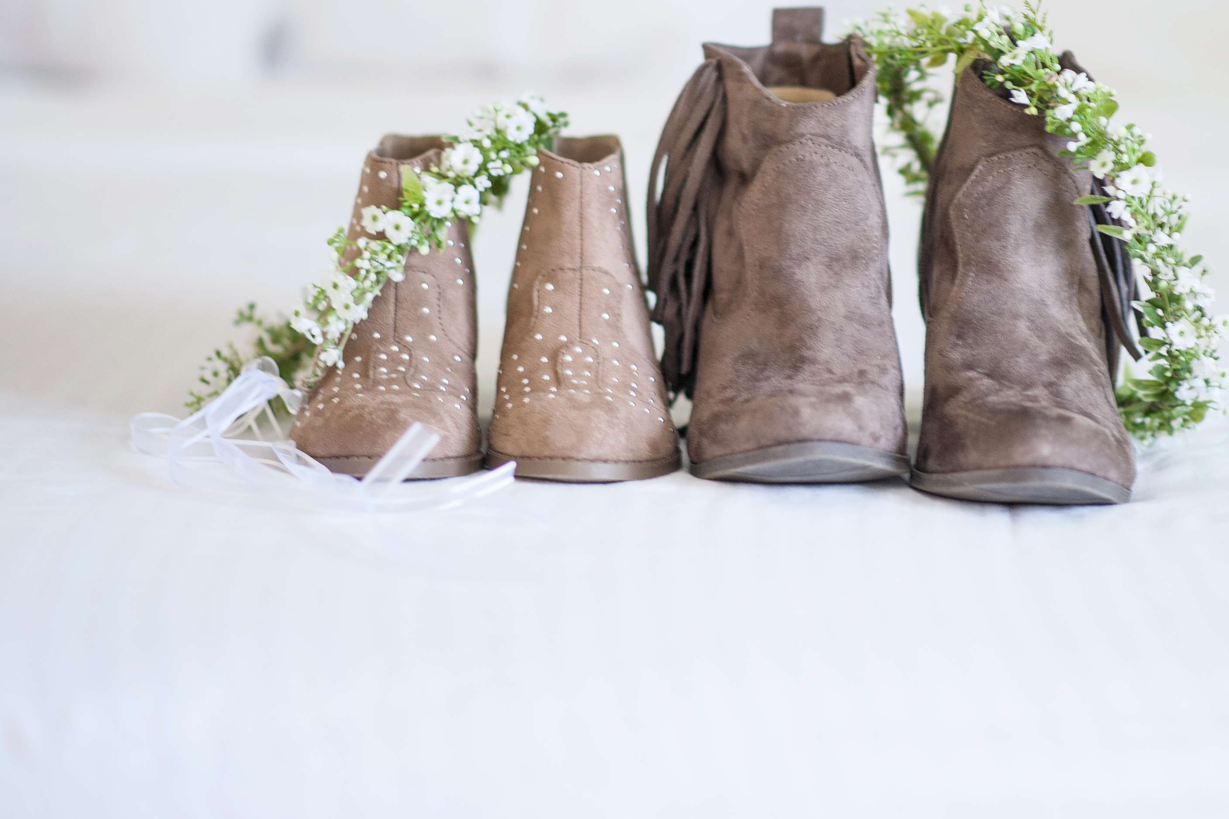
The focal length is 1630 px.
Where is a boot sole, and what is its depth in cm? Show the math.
Location: (804, 465)
Opposite edges: (691, 467), (908, 463)
Apparent size = sqrt((908 - 691)^2 + (467 - 463)^2) = 217 px
Real size: about 8.2 cm
Depth = focal length * real size / apparent size = 1630 * 8.2 / 217 = 61.6 cm
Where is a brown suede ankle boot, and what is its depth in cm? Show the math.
Location: (780, 265)
Opposite edges: (776, 12), (794, 480)
Apparent size = sqrt((794 - 776)^2 + (480 - 12)^2) = 468 px
Real size: about 19.1 cm
Depth = focal length * real size / apparent size = 1630 * 19.1 / 468 = 66.5 cm
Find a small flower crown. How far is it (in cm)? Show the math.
Location: (1095, 148)
Opposite edges: (932, 11), (1224, 382)
Apparent size = sqrt((1224 - 932)^2 + (382 - 11)^2) = 472 px
Real size: about 19.4 cm
Depth = focal length * real size / apparent size = 1630 * 19.4 / 472 = 67.0 cm
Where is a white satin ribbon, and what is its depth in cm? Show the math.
Location: (286, 469)
Opposite edges: (130, 421), (502, 487)
Apparent size = sqrt((502 - 130)^2 + (487 - 421)^2) = 378 px
Real size: about 14.5 cm
Depth = focal length * real size / apparent size = 1630 * 14.5 / 378 = 62.5 cm
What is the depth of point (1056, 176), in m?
0.68
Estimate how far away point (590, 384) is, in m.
0.65
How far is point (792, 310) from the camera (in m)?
0.66
